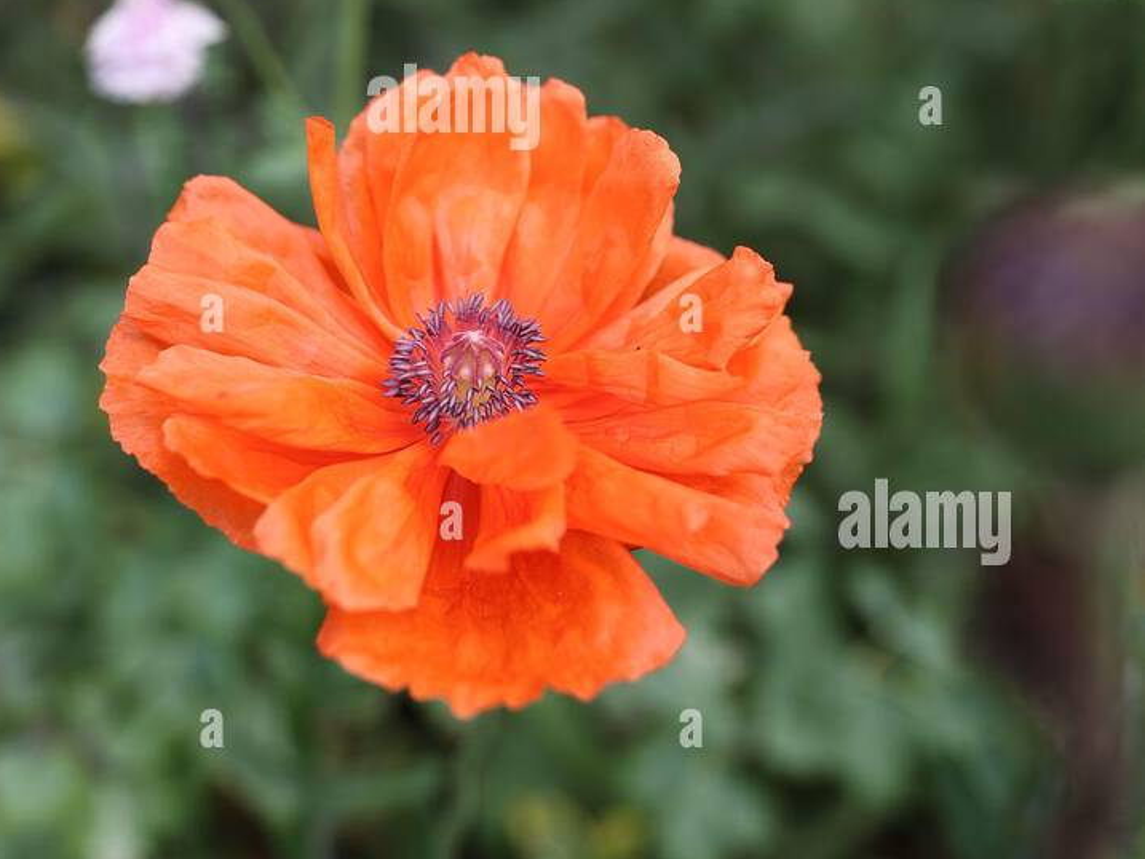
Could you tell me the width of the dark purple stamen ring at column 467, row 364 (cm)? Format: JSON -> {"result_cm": 3}
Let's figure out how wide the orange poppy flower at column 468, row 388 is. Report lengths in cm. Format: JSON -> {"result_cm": 11}
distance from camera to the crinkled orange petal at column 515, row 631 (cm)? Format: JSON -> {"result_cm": 39}
